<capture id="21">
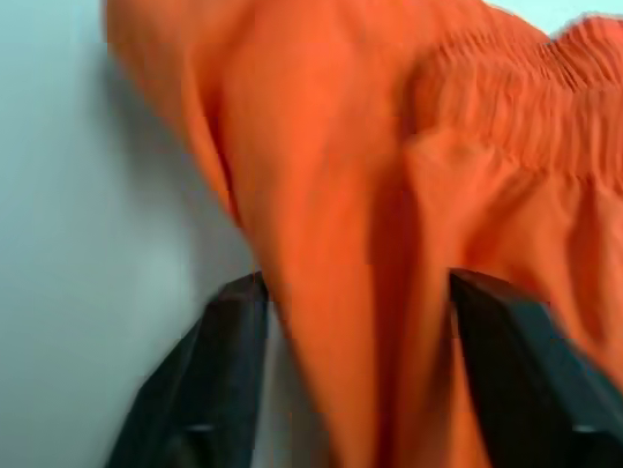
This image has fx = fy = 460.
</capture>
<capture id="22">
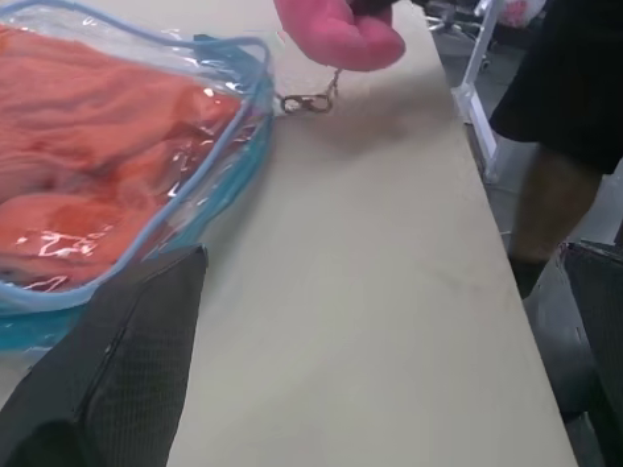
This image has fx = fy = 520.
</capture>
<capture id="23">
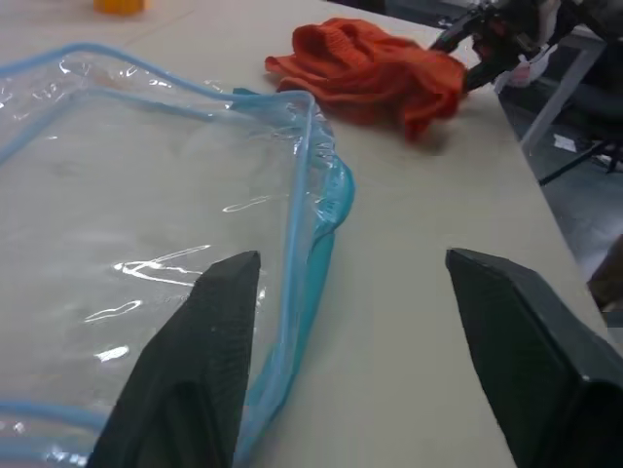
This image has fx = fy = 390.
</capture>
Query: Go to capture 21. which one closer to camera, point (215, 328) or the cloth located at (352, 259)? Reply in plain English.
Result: Going with point (215, 328).
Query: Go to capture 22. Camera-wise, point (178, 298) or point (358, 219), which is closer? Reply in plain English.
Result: The closer one is point (178, 298).
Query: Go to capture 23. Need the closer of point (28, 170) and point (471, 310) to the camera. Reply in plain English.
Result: Point (471, 310) is the nearer one.
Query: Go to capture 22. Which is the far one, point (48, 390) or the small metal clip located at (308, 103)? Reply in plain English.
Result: I'd go with the small metal clip located at (308, 103).
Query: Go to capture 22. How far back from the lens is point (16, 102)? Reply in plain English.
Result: The camera is 9.4 inches from point (16, 102).
